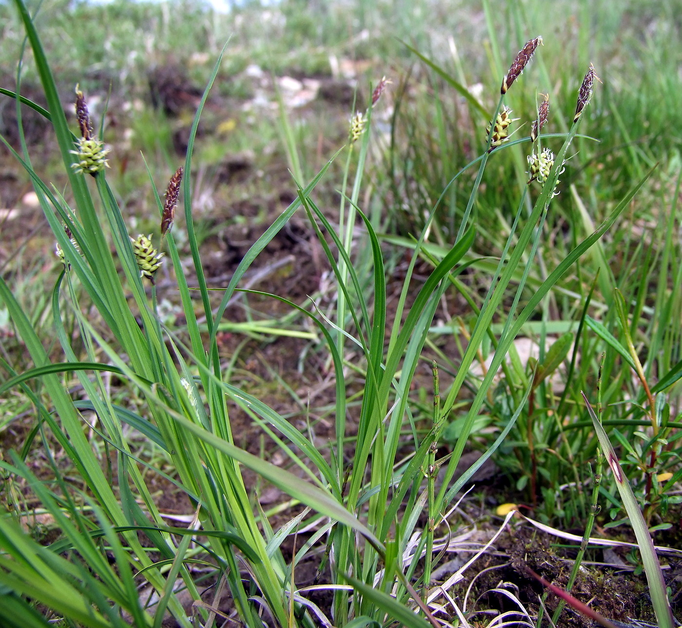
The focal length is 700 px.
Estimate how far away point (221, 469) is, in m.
0.178
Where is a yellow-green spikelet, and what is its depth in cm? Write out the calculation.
Position in the image: (146, 256)
Opposite edges: (140, 234), (153, 281)
Span in pixels = √((153 − 140)² + (281 − 234)²) = 49 px
True span ≈ 1.2 cm
Depth = focal length × true span / span in pixels = 700 × 1.2 / 49 = 17.1 cm
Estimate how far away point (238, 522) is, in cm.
17.9
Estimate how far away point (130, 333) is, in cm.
17.5
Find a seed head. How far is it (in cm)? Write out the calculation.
Position in the image: (170, 201)
Opposite edges: (163, 235), (180, 165)
Span in pixels = √((180 − 163)² + (235 − 165)²) = 72 px
True span ≈ 1.6 cm
Depth = focal length × true span / span in pixels = 700 × 1.6 / 72 = 15.6 cm
